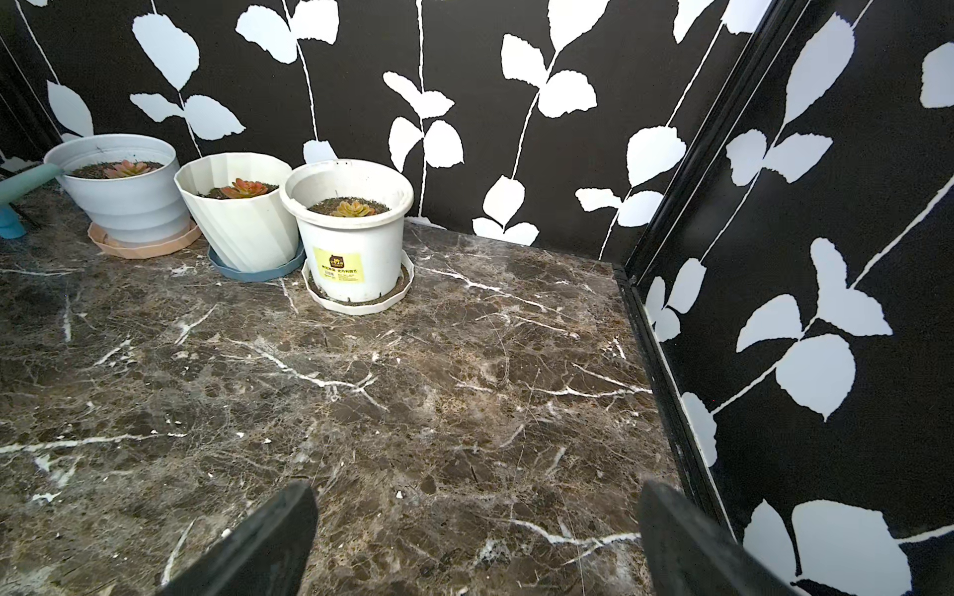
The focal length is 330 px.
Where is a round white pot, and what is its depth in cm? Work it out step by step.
Pixel: (250, 228)
Edges: (230, 153), (243, 272)
Apparent span = √((243 − 230)² + (272 − 153)²) = 120 px
Actual span ≈ 16.9 cm
Depth = focal length × actual span ÷ apparent span = 330 × 16.9 ÷ 120 = 46.5 cm
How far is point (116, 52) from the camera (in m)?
0.57
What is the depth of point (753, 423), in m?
0.41
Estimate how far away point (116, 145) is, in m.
0.49
